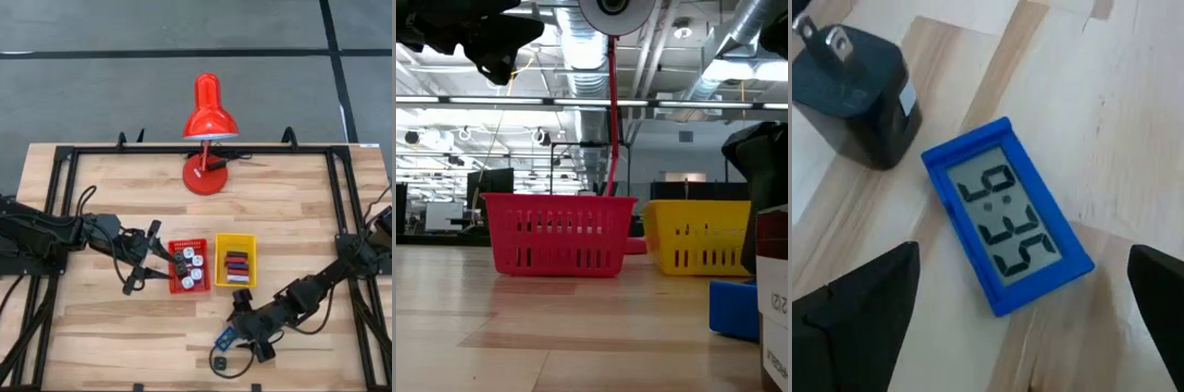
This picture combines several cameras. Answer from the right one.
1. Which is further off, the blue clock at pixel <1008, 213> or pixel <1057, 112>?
pixel <1057, 112>
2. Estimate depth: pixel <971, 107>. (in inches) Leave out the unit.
5.9
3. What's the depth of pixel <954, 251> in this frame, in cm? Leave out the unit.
12.9
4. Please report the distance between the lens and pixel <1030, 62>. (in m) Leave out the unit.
0.158
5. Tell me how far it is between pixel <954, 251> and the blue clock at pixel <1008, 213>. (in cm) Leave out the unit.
2.5
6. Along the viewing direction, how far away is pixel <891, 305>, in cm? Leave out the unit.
8.5
